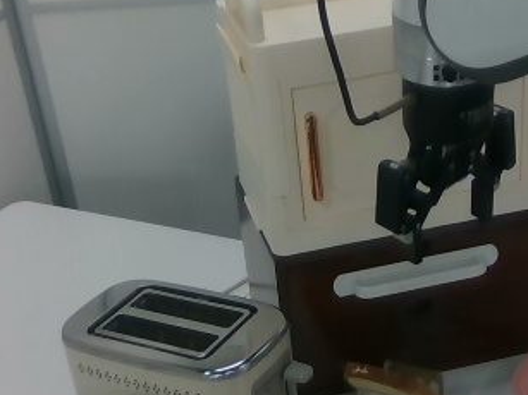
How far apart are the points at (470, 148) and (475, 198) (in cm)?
8.5
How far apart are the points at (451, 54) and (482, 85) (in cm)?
16.0
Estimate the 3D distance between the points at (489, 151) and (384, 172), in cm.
13.6
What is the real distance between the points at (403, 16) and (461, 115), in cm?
9.3
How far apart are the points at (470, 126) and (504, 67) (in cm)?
16.8
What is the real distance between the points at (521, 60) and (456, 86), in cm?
18.0
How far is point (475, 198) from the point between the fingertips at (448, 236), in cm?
4.7
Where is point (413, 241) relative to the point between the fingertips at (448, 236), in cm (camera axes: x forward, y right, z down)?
-4.2, -3.5, 0.8
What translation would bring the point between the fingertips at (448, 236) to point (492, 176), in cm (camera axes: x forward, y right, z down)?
-1.7, 3.8, -5.2
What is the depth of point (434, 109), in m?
0.835
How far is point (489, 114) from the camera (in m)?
0.854
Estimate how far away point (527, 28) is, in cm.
64.7
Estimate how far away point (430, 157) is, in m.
0.869
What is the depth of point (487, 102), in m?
0.845
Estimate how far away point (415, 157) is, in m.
0.875
